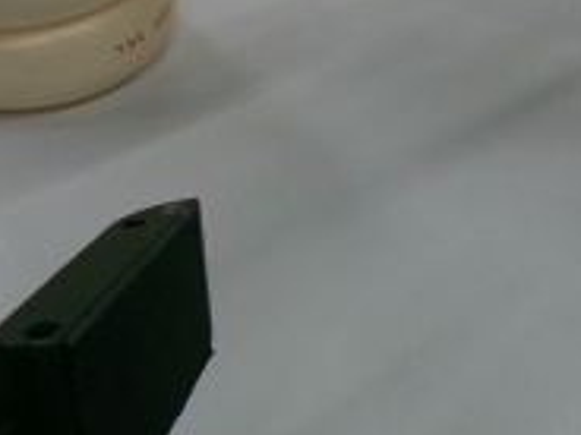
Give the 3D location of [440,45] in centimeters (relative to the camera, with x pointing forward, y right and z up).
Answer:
(28.4, 6.4, 7.3)

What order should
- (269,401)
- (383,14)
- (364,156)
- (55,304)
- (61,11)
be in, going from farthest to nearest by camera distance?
(383,14) > (364,156) > (61,11) > (269,401) > (55,304)

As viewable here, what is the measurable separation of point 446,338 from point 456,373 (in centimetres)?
1.1

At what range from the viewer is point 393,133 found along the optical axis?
0.810 feet

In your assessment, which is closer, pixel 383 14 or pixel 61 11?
pixel 61 11

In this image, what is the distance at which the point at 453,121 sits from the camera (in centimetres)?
25.3

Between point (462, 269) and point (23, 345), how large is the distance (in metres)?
0.160

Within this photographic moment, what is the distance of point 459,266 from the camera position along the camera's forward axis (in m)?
0.210

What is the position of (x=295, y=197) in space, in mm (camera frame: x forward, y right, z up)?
(226, 2, 7)

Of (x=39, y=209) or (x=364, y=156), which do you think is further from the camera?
(x=364, y=156)

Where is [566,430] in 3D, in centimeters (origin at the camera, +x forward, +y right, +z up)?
(17.6, 7.4, -5.7)

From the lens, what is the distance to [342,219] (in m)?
0.220

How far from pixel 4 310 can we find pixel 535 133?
7.27 inches

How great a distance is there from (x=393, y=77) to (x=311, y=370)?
0.132m

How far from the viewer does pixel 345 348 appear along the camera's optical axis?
19.1 centimetres

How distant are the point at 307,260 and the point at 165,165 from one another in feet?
0.192

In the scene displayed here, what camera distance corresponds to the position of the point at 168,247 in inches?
3.56

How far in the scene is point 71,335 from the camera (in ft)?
0.229

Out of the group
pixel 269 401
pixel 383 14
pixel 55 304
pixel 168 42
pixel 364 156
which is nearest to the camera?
pixel 55 304

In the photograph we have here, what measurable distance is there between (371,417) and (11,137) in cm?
14.6

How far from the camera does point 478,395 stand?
18.2 centimetres

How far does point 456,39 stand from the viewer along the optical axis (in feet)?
0.942

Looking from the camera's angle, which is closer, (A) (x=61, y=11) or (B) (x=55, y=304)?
(B) (x=55, y=304)
